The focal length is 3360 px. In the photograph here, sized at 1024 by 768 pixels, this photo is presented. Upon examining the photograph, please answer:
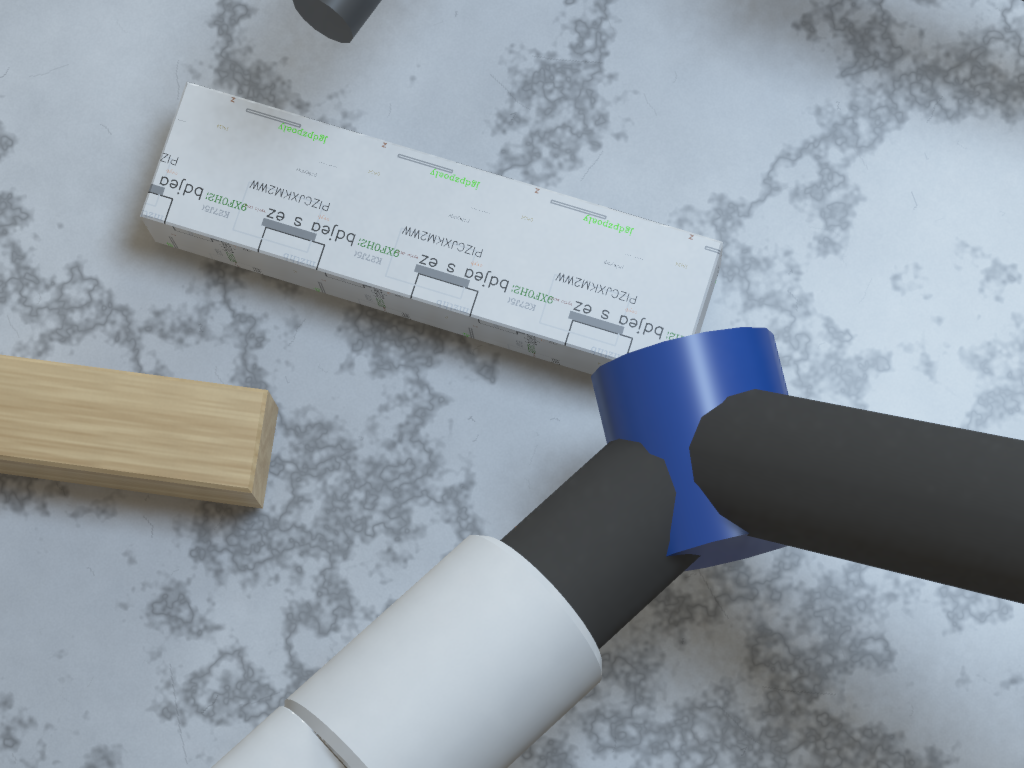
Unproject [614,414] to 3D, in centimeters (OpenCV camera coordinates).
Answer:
(3.1, 0.9, 101.1)

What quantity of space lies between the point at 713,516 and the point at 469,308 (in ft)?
0.443

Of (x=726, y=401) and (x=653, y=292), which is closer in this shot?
(x=726, y=401)

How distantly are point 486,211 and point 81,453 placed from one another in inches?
6.00

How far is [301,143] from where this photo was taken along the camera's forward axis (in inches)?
43.17

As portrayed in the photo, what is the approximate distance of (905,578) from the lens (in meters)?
1.101

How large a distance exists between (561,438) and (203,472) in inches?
4.76

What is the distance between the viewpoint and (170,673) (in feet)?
3.620

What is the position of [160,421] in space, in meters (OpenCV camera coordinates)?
(-0.113, 0.012, 1.083)

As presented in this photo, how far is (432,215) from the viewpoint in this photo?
42.93 inches

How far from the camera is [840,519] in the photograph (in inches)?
37.02

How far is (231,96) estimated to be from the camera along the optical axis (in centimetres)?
110.0

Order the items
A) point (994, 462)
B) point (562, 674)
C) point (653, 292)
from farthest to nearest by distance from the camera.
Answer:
point (653, 292) > point (562, 674) > point (994, 462)

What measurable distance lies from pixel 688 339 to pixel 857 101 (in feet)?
0.549

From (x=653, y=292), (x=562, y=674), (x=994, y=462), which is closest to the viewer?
(x=994, y=462)

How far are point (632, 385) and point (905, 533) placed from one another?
0.119 meters

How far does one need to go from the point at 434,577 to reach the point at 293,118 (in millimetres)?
188

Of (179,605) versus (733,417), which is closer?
(733,417)

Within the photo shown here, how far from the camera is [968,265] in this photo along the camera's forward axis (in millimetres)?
1120

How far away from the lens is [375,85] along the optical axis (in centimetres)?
113.9

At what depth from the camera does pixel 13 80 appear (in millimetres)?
1143

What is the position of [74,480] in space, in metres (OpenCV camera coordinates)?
(-0.144, 0.032, 1.109)

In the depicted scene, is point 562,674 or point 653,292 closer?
point 562,674
